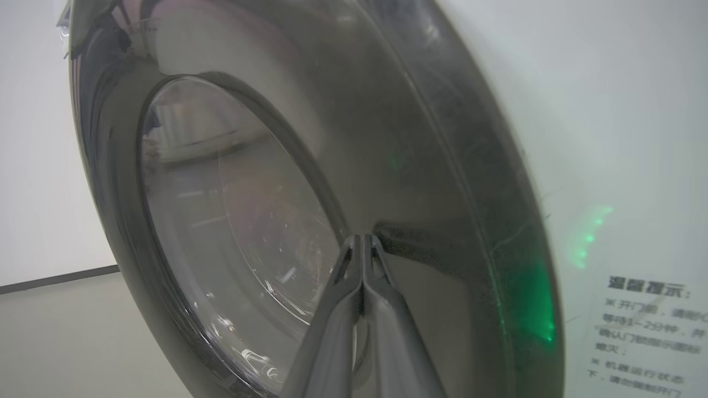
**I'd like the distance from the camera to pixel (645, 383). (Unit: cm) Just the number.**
11.6

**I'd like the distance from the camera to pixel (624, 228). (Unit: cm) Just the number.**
9.4

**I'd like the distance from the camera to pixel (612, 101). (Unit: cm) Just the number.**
8.1

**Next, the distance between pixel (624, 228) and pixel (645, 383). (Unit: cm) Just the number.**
8.5

